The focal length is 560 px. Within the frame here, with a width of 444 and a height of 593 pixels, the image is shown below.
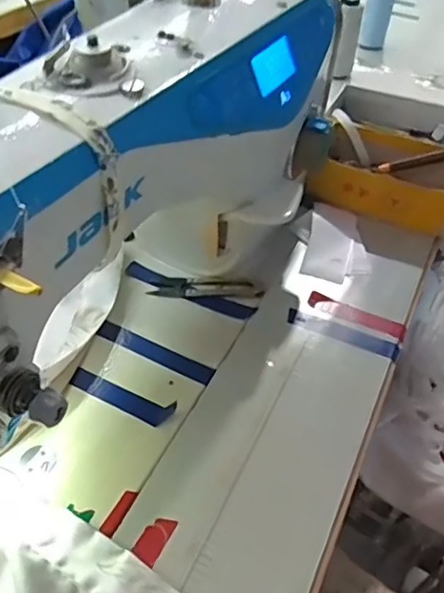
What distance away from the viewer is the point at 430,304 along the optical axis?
0.85m

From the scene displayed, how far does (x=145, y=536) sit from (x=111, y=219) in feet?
0.64

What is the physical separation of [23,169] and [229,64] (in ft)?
0.54

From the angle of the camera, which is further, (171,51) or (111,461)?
(111,461)

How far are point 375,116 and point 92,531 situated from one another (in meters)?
0.56

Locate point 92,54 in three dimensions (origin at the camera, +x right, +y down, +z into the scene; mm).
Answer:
(-69, -129, 291)

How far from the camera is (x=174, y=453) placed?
0.40 meters

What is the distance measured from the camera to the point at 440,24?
119.7 centimetres

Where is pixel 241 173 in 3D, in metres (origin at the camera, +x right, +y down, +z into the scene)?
(0.015, -0.097, 0.439)

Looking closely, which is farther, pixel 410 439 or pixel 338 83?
pixel 338 83

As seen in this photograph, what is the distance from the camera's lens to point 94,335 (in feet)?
1.49

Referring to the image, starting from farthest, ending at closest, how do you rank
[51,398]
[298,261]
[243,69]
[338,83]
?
[338,83] > [298,261] > [243,69] > [51,398]

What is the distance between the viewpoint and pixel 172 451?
0.40 m

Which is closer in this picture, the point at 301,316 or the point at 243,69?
the point at 243,69

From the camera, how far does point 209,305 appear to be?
1.603 feet

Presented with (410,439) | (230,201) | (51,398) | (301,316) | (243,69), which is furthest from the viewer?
(410,439)

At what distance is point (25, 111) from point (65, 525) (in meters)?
0.24

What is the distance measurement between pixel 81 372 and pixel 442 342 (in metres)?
0.50

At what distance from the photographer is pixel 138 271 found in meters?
0.51

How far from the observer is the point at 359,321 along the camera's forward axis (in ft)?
1.57

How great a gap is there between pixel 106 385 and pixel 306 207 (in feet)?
0.95

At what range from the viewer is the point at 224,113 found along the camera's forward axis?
0.34 meters

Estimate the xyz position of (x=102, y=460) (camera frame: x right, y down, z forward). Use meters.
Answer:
(-0.083, 0.113, 0.385)
